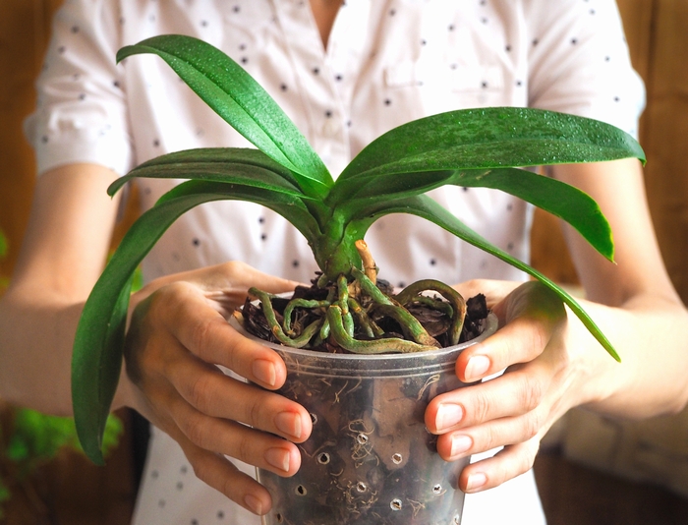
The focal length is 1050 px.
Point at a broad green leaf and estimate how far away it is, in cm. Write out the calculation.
Position in the image: (490, 143)
Edge pixels: (352, 160), (629, 137)
Size in pixels = √((629 - 352)² + (160 - 137)²) = 278 px
True size ≈ 12.4 cm
Depth = focal length · true size / size in pixels = 1050 · 12.4 / 278 = 46.8 cm
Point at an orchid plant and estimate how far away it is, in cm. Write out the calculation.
Position in the image: (339, 208)
Edge pixels: (103, 271), (638, 145)
Size in pixels = √((638 - 103)² + (271 - 145)²) = 550 px
True size ≈ 25.8 cm
Depth = focal length · true size / size in pixels = 1050 · 25.8 / 550 = 49.3 cm
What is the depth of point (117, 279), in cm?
52.9
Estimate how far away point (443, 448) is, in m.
0.477
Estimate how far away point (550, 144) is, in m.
0.457
